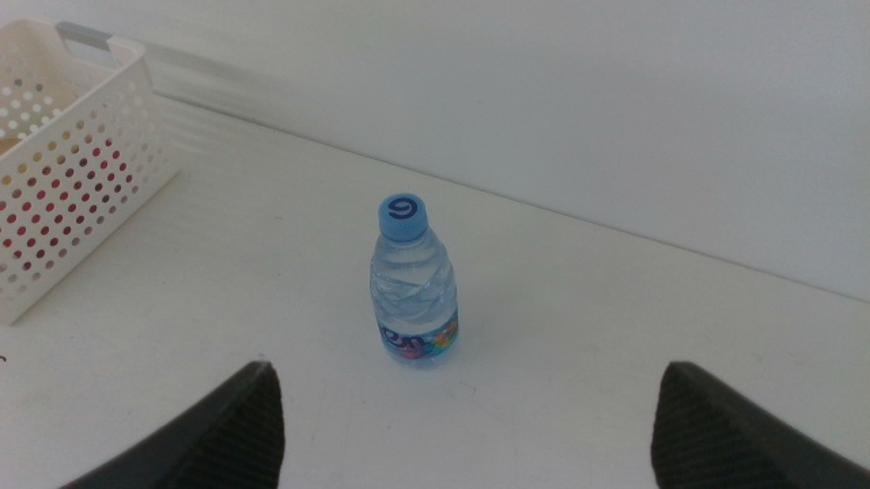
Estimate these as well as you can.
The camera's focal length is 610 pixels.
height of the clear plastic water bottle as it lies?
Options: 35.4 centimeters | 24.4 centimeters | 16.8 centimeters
16.8 centimeters
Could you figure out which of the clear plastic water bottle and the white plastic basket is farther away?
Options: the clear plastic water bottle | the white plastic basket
the white plastic basket
